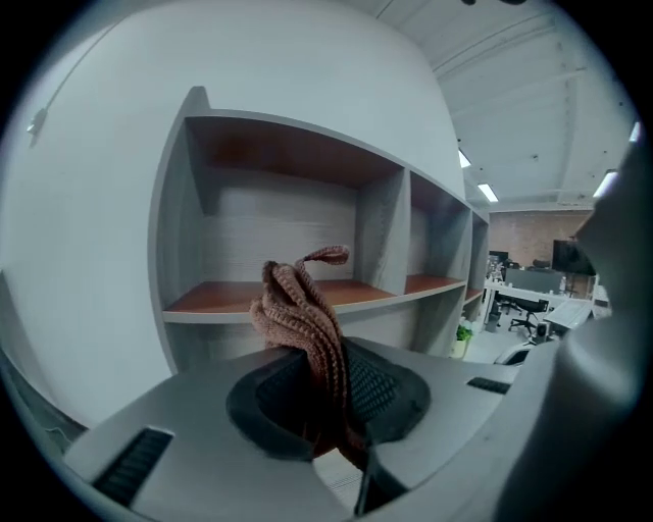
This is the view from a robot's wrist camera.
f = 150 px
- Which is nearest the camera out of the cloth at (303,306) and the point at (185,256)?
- The cloth at (303,306)
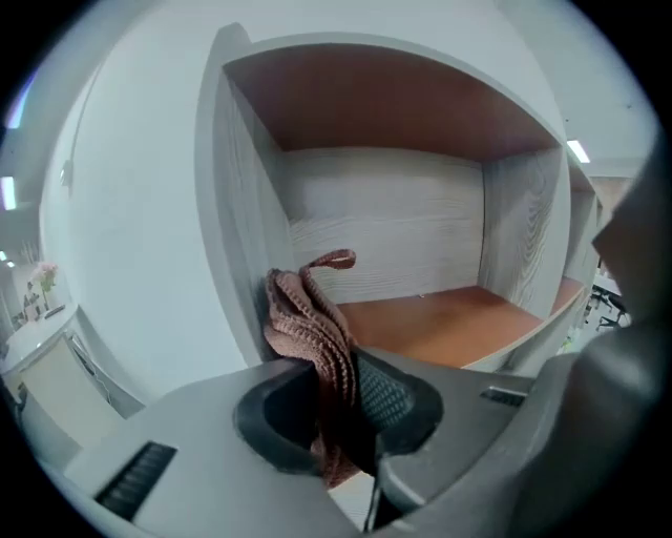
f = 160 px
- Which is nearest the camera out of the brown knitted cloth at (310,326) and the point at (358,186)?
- The brown knitted cloth at (310,326)
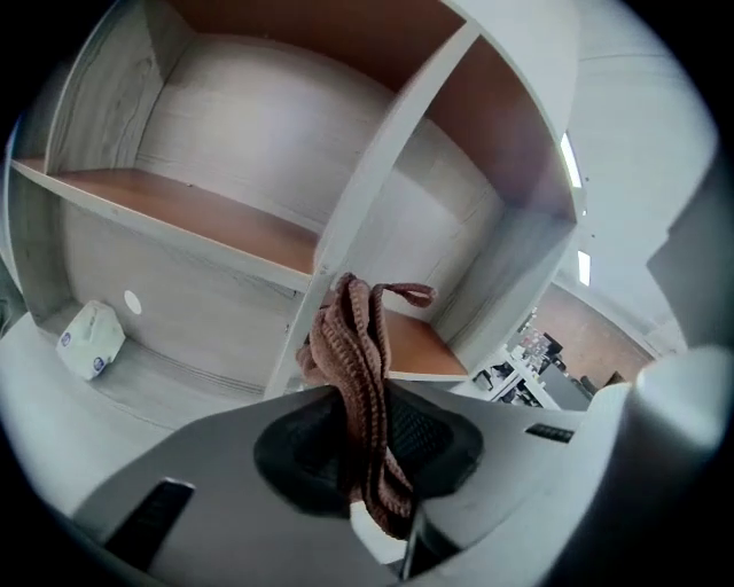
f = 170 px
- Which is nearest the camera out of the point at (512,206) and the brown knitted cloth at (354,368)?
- The brown knitted cloth at (354,368)
